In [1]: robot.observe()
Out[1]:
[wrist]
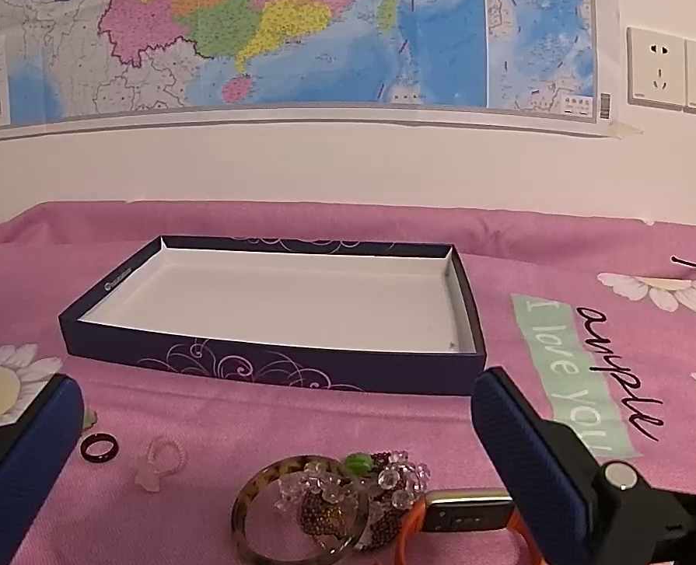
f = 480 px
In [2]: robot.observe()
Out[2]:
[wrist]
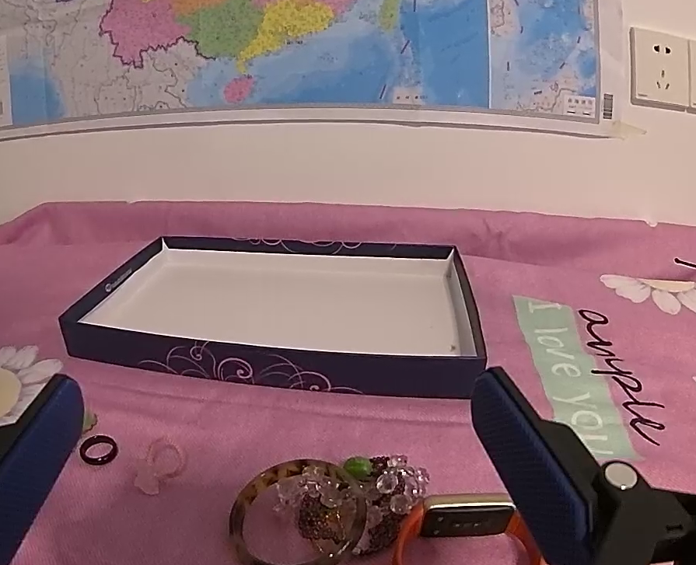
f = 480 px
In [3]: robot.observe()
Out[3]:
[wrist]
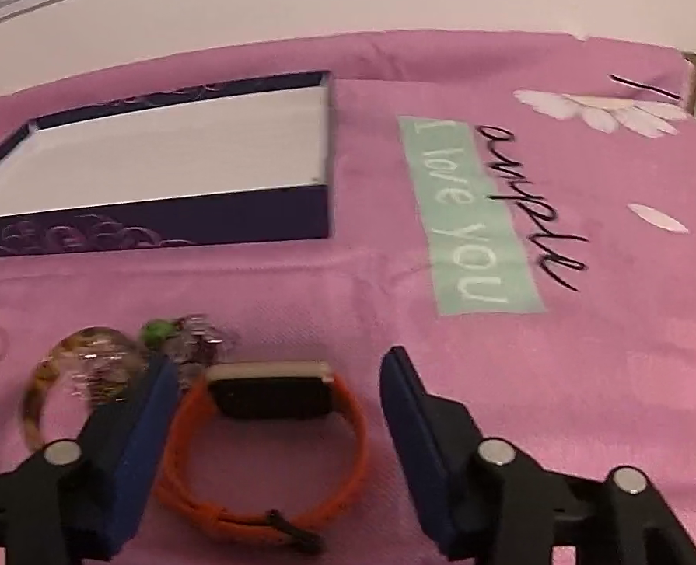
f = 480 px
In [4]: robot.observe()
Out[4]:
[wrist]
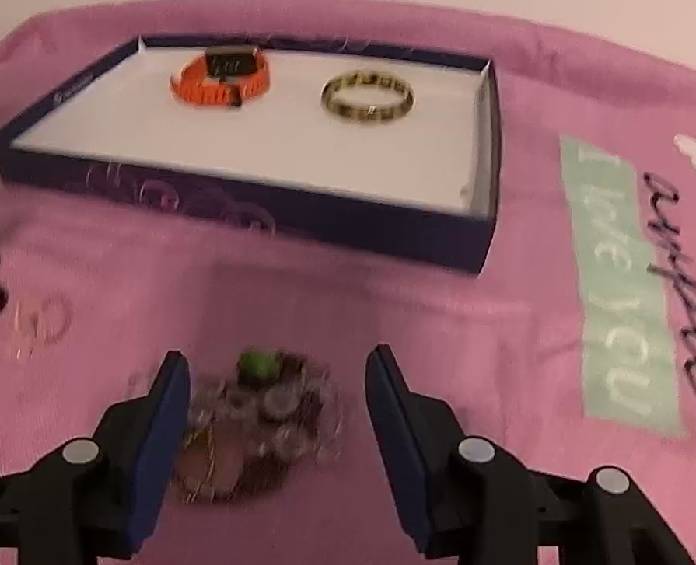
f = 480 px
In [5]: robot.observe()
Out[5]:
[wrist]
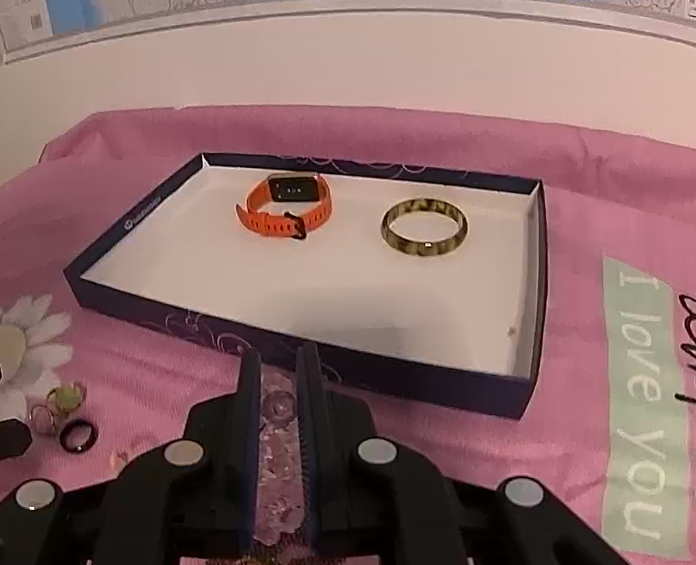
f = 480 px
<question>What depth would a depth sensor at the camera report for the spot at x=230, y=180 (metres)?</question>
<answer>0.413 metres</answer>
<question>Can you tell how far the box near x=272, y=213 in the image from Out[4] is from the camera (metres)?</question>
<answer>0.208 metres</answer>
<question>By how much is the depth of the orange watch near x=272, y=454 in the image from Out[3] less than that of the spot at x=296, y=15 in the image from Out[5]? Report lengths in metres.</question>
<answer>0.242 metres</answer>
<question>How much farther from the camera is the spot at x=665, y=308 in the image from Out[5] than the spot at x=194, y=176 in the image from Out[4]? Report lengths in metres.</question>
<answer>0.050 metres</answer>
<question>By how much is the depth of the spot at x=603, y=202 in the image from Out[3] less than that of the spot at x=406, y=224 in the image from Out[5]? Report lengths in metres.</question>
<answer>0.095 metres</answer>
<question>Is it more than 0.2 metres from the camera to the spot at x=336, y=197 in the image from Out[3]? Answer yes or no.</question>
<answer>Yes</answer>
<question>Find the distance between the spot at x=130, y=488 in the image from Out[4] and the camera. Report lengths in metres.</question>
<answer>0.069 metres</answer>
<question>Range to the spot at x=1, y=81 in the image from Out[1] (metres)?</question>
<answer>0.504 metres</answer>
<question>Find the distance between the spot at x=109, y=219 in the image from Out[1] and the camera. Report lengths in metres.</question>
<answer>0.545 metres</answer>
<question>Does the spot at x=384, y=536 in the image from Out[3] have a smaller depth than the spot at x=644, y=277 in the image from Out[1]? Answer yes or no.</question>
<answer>Yes</answer>
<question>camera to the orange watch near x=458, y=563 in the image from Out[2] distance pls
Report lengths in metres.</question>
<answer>0.182 metres</answer>
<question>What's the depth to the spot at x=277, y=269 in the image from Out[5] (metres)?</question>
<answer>0.321 metres</answer>
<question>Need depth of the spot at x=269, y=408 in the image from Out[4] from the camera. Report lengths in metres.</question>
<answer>0.143 metres</answer>
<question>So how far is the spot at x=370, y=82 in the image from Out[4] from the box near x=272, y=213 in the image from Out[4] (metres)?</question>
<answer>0.170 metres</answer>
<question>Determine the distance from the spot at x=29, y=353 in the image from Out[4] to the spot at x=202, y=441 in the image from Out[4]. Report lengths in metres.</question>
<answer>0.090 metres</answer>
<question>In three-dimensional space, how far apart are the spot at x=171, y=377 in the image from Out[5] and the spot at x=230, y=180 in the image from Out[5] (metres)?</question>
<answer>0.217 metres</answer>
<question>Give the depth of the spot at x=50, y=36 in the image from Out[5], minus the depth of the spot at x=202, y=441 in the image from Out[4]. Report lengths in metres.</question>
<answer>0.348 metres</answer>
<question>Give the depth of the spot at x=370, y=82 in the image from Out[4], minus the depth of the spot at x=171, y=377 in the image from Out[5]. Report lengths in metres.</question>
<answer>0.069 metres</answer>
